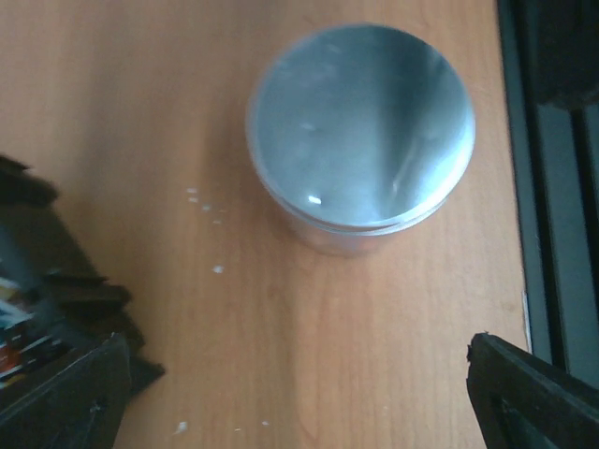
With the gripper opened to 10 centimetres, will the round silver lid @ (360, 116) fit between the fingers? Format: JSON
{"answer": true}
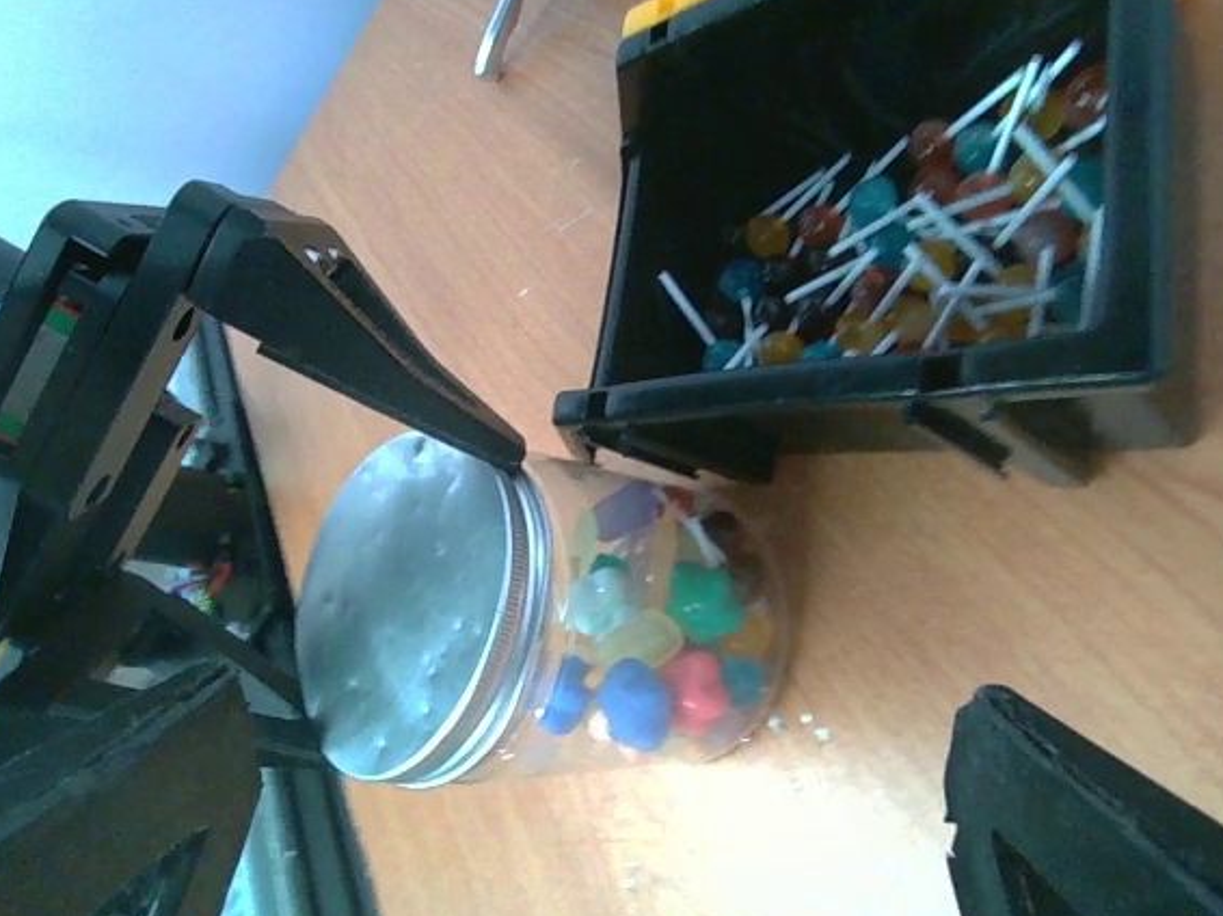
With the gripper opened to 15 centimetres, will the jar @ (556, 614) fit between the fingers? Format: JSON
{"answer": true}
